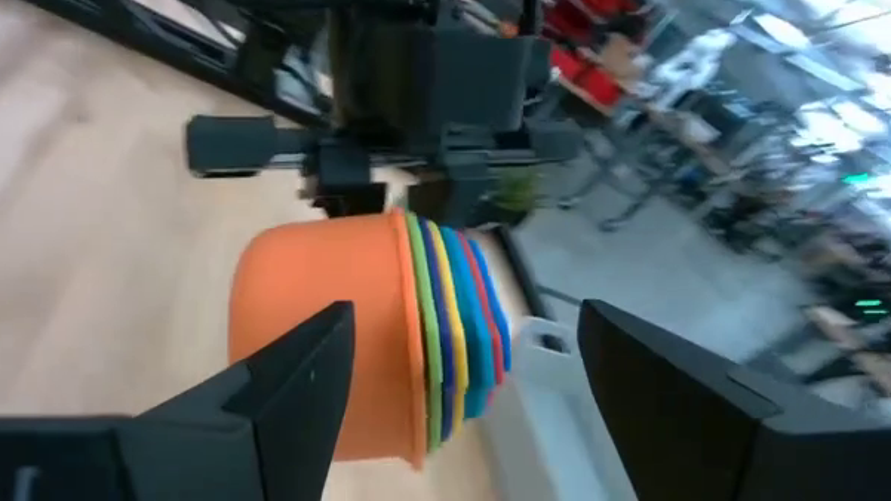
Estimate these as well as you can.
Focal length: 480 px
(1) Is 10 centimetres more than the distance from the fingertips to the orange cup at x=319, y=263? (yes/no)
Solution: yes
